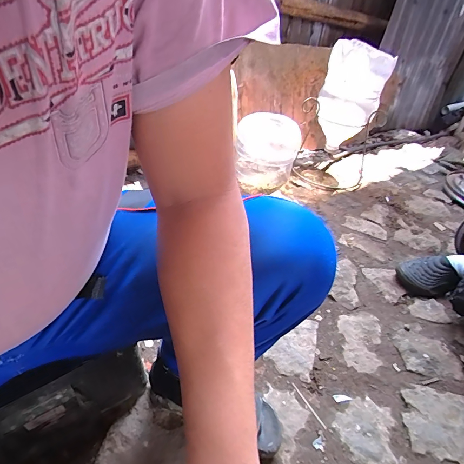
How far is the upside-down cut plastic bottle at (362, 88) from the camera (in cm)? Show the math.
Endpoints: (370, 45), (327, 151)
Physical size ≈ 46.8 cm
Apparent size = √((370 − 327)² + (151 − 45)²) = 114 px
Focal length ≈ 320 px
Distance = focal length × physical size ÷ apparent size = 320 × 46.8 ÷ 114 = 131.4 cm
